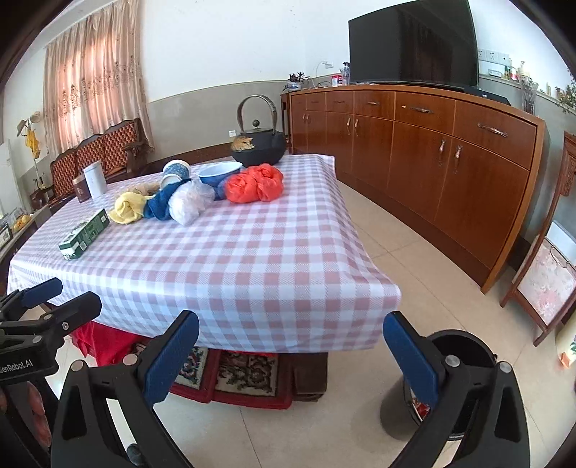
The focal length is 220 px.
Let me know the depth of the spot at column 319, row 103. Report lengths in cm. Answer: 155.7
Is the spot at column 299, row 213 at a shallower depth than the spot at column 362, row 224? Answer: Yes
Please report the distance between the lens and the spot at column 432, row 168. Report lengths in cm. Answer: 83.4
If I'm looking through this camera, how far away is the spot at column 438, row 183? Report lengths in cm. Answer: 82.7
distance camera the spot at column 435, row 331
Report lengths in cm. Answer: 59.9
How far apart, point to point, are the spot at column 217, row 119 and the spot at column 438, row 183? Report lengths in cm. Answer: 255.1
